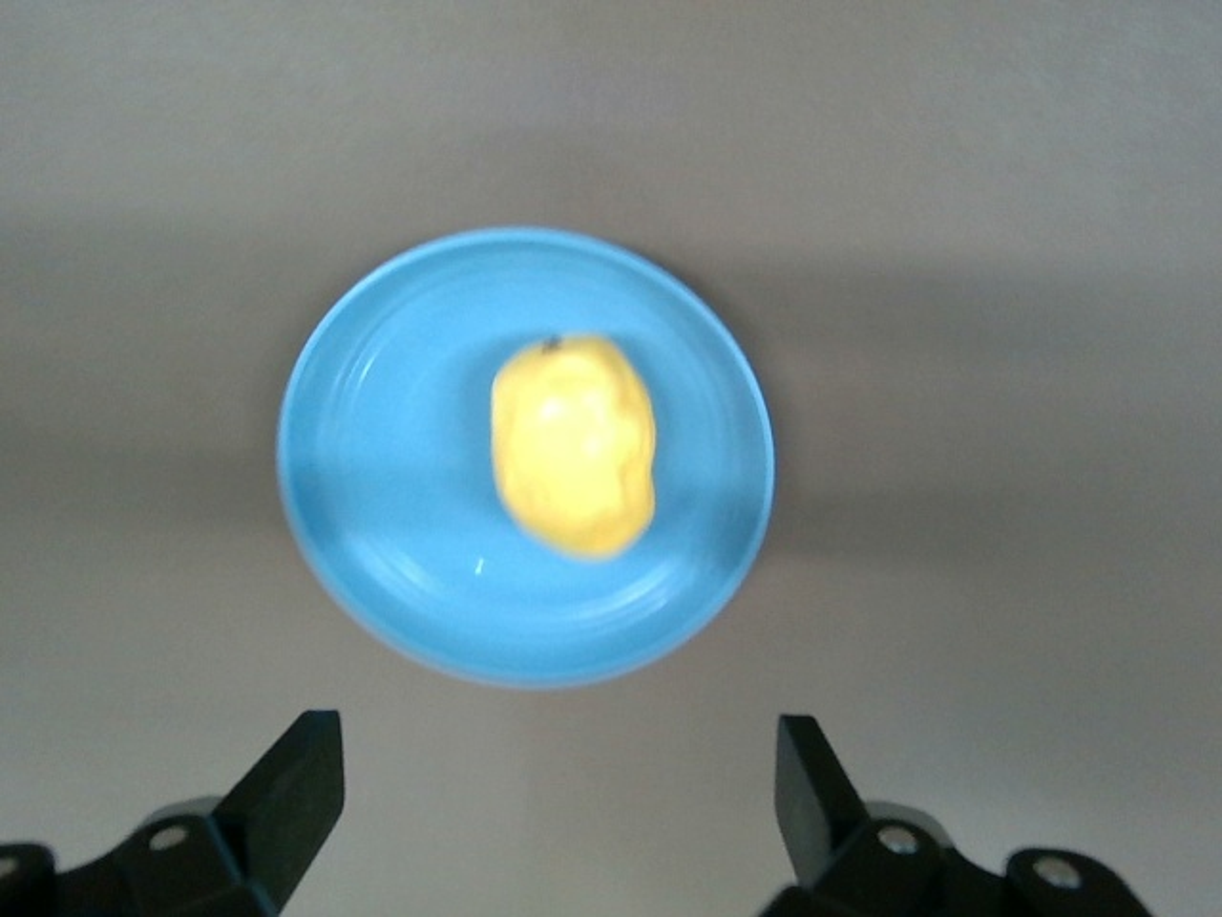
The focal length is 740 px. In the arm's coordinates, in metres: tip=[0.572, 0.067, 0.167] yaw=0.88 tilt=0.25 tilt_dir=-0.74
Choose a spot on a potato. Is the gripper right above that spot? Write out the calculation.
Potato: at (575, 446)
Where the gripper would land: (586, 508)
Error right in the picture ≈ -0.003 m
Error up in the picture ≈ 0.025 m
Picture right, in the arm's axes = (cos(yaw), sin(yaw)) = (cos(0.88), sin(0.88)) = (0.637, 0.771)
Picture up, in the arm's axes = (-sin(yaw), cos(yaw)) = (-0.771, 0.637)
Move = error right × picture right + error up × picture up = -0.003 × (0.637, 0.771) + 0.025 × (-0.771, 0.637) = (-0.021, 0.014) m
New position = tip + move = (0.572, 0.067) + (-0.021, 0.014) = (0.551, 0.081) m
Distance to move = √((-0.021)² + 0.014²) = 0.025 m
Lined up (within 0.02 m)? 0.025 ≥ 0.02, so no
